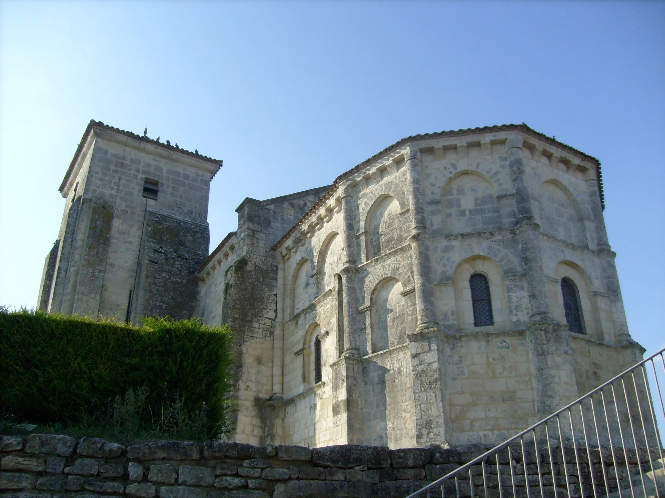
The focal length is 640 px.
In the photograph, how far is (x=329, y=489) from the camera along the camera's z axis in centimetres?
841

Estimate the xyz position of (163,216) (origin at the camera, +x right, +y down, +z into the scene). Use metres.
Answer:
(-6.66, -1.30, 25.20)

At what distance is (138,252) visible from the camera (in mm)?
23891

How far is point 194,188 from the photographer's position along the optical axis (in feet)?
88.0

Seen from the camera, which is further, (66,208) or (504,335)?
(66,208)

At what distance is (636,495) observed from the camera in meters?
7.81

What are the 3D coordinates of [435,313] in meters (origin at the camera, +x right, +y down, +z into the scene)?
(2.26, 1.40, 13.95)

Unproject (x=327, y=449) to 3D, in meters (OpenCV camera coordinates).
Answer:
(-0.06, 2.75, 8.74)

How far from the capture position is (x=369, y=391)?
47.5ft

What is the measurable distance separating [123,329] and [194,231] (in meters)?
14.5

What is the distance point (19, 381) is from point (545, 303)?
33.1 ft

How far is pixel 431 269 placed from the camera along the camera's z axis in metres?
14.4

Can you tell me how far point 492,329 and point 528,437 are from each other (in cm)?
264

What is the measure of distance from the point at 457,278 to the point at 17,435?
953 cm

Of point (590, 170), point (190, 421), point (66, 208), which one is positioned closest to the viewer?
point (190, 421)

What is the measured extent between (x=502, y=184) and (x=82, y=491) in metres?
11.1

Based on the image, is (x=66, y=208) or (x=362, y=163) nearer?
(x=362, y=163)

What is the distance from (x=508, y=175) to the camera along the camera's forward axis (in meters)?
15.0

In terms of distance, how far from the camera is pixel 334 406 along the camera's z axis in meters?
14.9

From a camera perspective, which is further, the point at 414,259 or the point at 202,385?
the point at 414,259

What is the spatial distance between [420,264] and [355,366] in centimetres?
284

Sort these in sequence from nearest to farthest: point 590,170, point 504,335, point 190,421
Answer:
point 190,421 → point 504,335 → point 590,170

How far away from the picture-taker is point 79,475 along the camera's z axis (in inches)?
300
